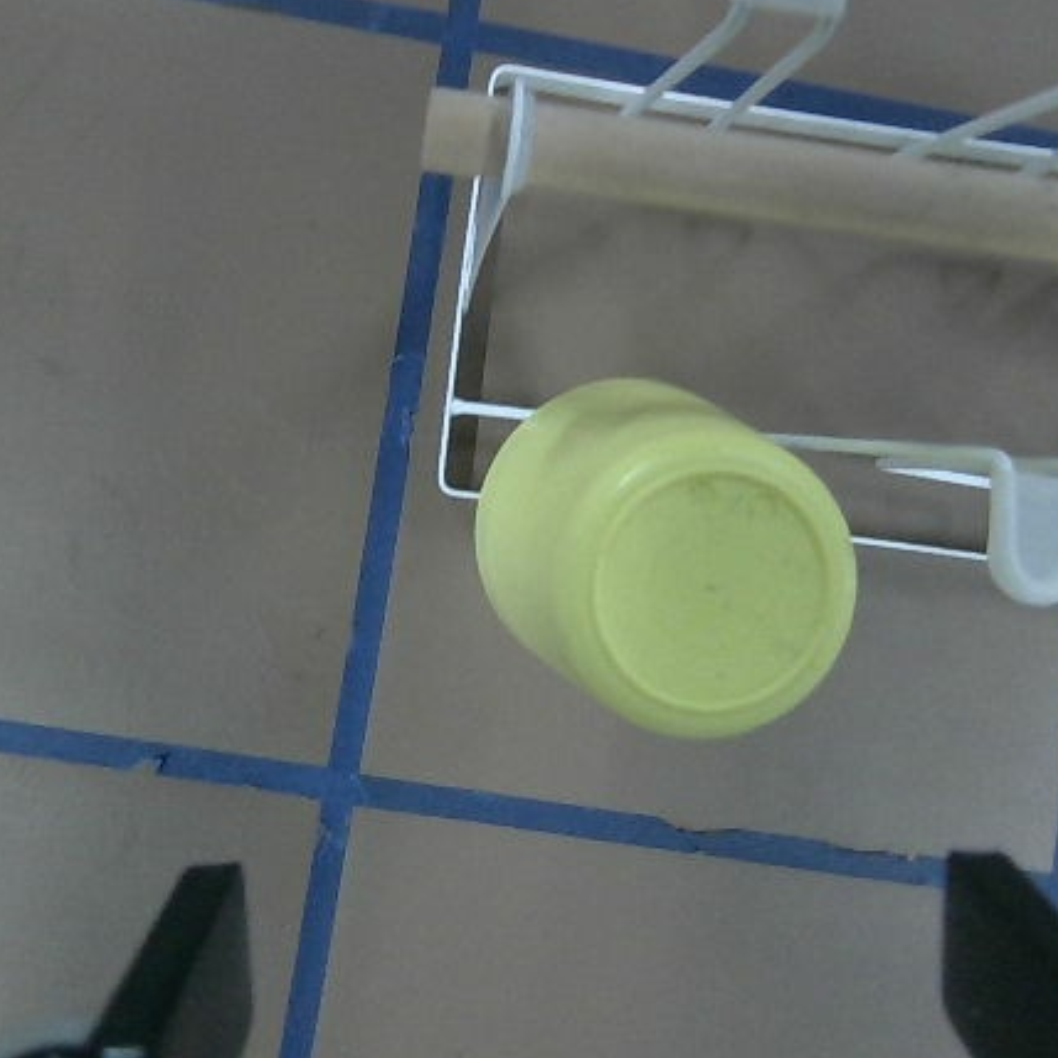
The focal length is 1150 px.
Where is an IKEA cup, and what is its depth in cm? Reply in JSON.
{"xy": [664, 556], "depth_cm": 20.4}
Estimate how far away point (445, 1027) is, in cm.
36.1
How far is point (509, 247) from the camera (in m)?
0.358
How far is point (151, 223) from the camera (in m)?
0.353
